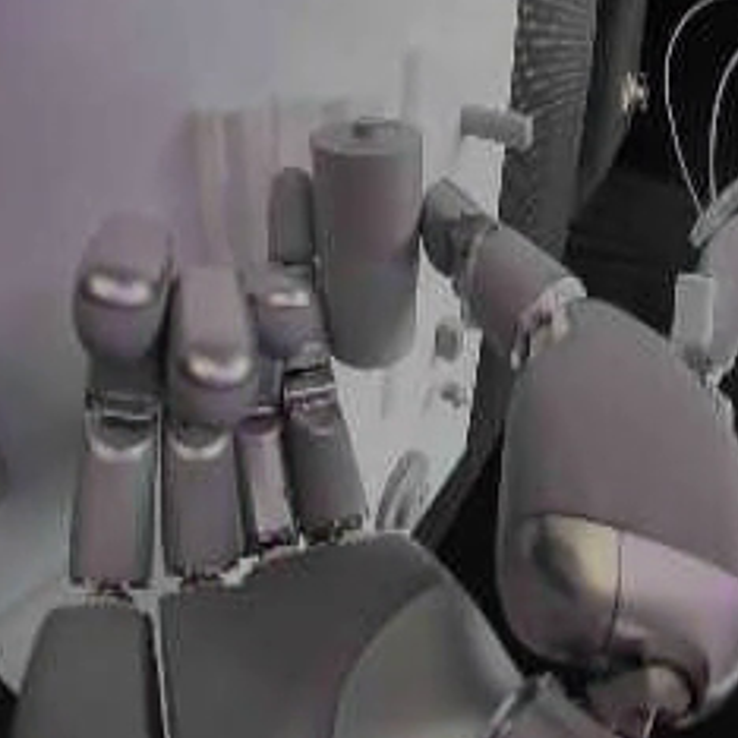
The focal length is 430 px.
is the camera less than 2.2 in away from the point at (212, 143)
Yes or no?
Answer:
no
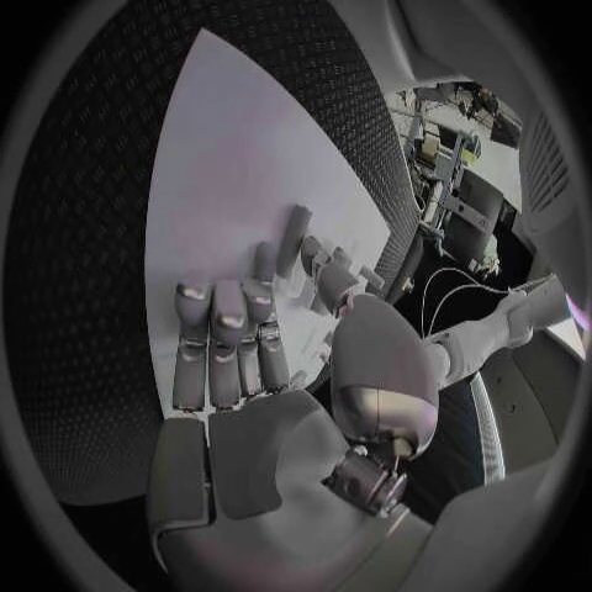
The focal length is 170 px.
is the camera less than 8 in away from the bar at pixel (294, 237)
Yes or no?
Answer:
yes
